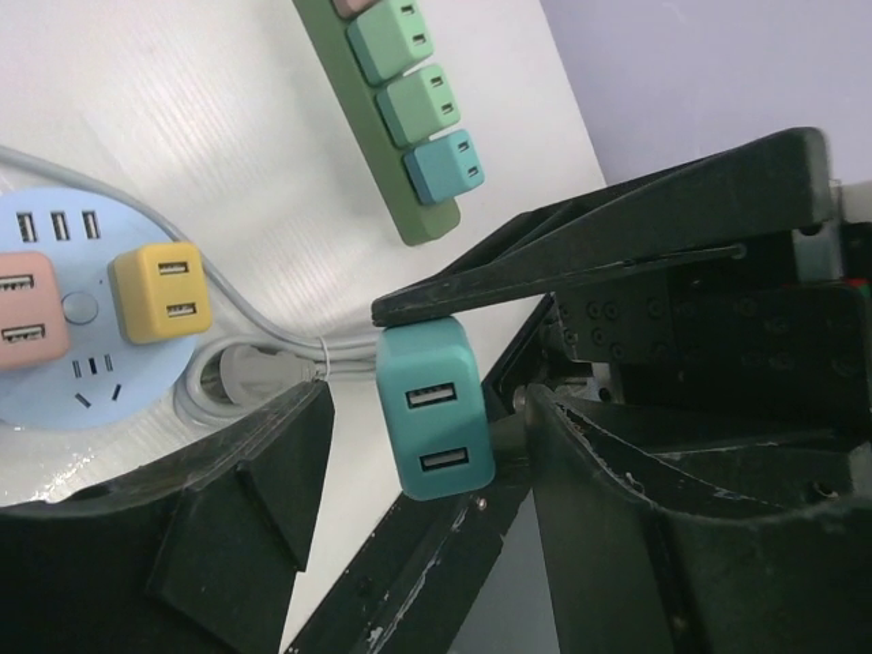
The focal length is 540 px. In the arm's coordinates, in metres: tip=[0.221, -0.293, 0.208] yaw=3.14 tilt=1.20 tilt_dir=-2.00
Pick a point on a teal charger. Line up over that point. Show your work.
Teal charger: at (428, 382)
Spot straight below the gripper: (183, 391)
Offset right in the picture ≈ -0.013 m (as if seen from straight overhead; perspective puts the point's pixel right of the landing spot)
Offset up in the picture ≈ 0.002 m
Picture right, in the arm's axes = (cos(yaw), sin(yaw)) = (cos(3.14), sin(3.14)) = (-1.000, 0.002)
Picture up, in the arm's axes = (-sin(yaw), cos(yaw)) = (-0.002, -1.000)
Move = offset right · picture right + offset up · picture up = -0.013 · (-1.000, 0.002) + 0.002 · (-0.002, -1.000) = (0.013, -0.002) m
Goal = tip + move = (0.221, -0.293) + (0.013, -0.002) = (0.234, -0.295) m
Length of the move = √(0.013² + (-0.002)²) = 0.013 m
Lined up to begin with (within 0.02 m)? 0.013 < 0.02, so yes
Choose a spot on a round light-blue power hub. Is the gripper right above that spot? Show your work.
Round light-blue power hub: at (106, 378)
Spot straight below the gripper: (183, 391)
Offset right in the picture ≈ -0.036 m
Offset up in the picture ≈ 0.006 m
Picture right, in the arm's axes = (cos(yaw), sin(yaw)) = (cos(3.14), sin(3.14)) = (-1.000, 0.002)
Picture up, in the arm's axes = (-sin(yaw), cos(yaw)) = (-0.002, -1.000)
Move = offset right · picture right + offset up · picture up = -0.036 · (-1.000, 0.002) + 0.006 · (-0.002, -1.000) = (0.036, -0.006) m
Goal = tip + move = (0.221, -0.293) + (0.036, -0.006) = (0.257, -0.299) m
Length of the move = √(0.036² + (-0.006)²) = 0.036 m
Lined up (within 0.02 m)? 0.036 ≥ 0.02, so no
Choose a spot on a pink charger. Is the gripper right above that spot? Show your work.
Pink charger: at (34, 334)
Spot straight below the gripper: (183, 391)
Offset right in the picture ≈ -0.071 m
Offset up in the picture ≈ 0.019 m
Picture right, in the arm's axes = (cos(yaw), sin(yaw)) = (cos(3.14), sin(3.14)) = (-1.000, 0.002)
Picture up, in the arm's axes = (-sin(yaw), cos(yaw)) = (-0.002, -1.000)
Move = offset right · picture right + offset up · picture up = -0.071 · (-1.000, 0.002) + 0.019 · (-0.002, -1.000) = (0.071, -0.019) m
Goal = tip + move = (0.221, -0.293) + (0.071, -0.019) = (0.292, -0.312) m
Length of the move = √(0.071² + (-0.019)²) = 0.073 m
Lined up (within 0.02 m)? 0.073 ≥ 0.02, so no
